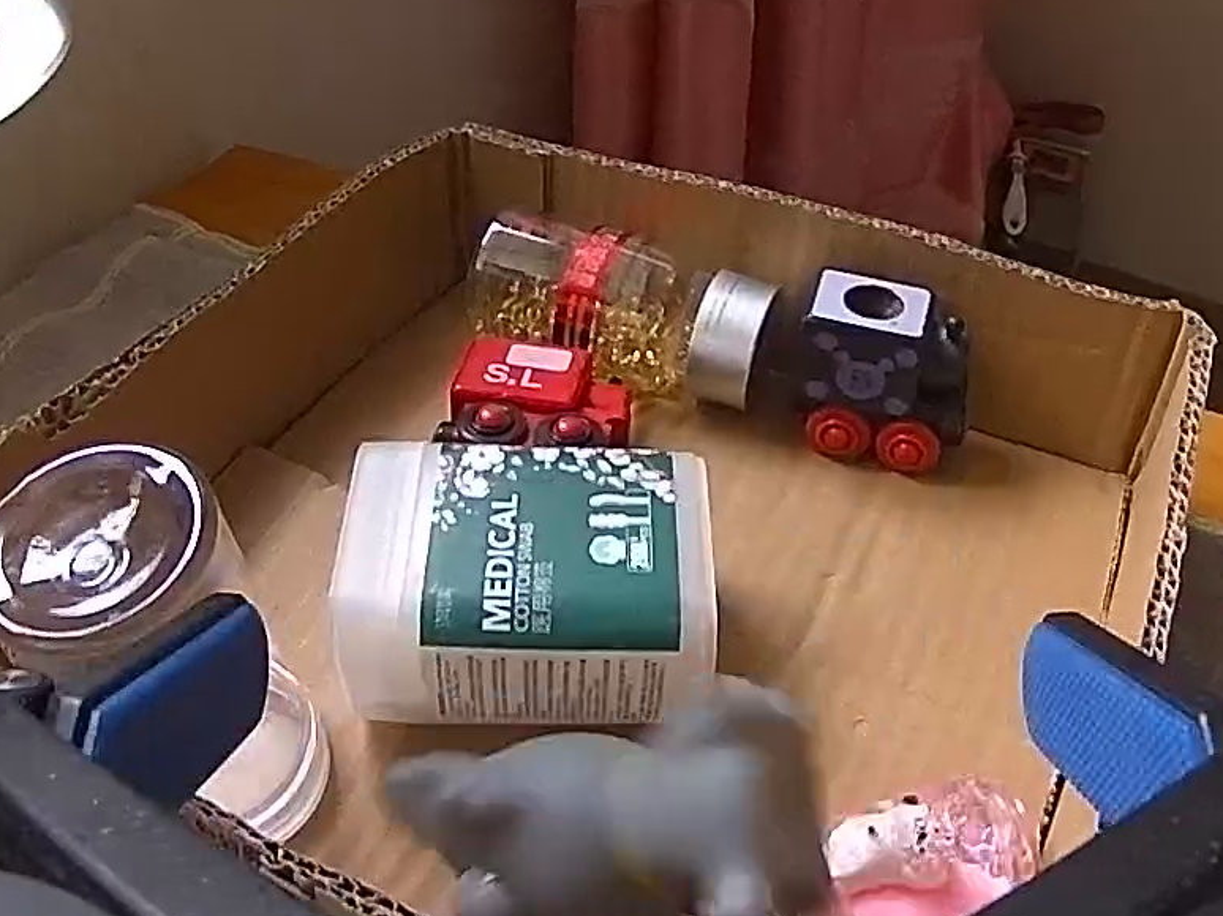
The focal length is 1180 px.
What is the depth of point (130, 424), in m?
0.28
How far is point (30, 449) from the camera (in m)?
0.25
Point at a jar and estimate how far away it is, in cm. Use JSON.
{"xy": [667, 330], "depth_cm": 35.1}
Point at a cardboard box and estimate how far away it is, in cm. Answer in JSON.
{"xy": [877, 594], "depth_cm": 30.4}
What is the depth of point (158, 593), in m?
0.18
